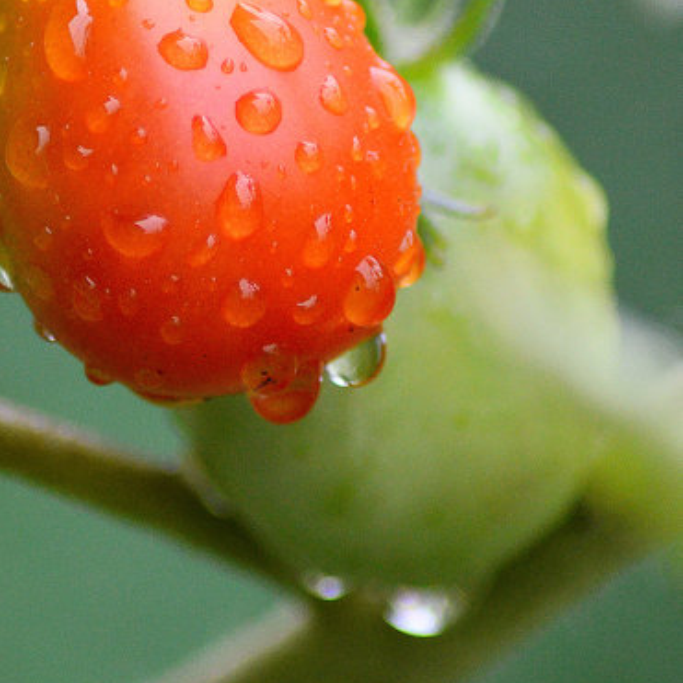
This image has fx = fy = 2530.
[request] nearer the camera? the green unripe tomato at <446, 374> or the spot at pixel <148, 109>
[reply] spot at pixel <148, 109>
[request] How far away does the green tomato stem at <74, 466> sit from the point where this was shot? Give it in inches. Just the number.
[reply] 6.7
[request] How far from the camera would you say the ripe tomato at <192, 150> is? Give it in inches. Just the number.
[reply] 5.1
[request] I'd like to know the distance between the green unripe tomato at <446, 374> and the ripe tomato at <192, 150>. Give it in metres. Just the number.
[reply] 0.036
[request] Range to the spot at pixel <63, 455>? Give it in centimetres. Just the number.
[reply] 16.9
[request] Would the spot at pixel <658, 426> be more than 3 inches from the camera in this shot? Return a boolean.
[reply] True
